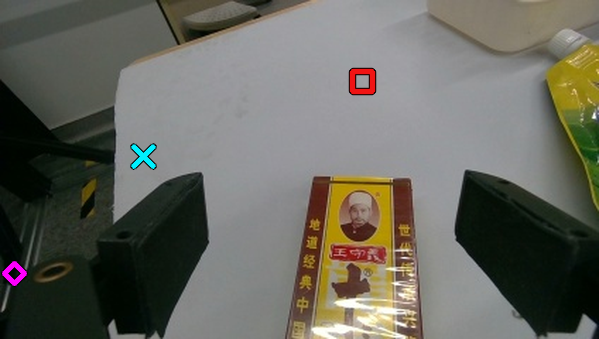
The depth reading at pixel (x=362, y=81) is 0.289 m.
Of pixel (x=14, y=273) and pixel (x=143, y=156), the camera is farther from pixel (x=14, y=273).
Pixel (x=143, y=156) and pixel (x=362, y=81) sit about 0.211 m from each other.
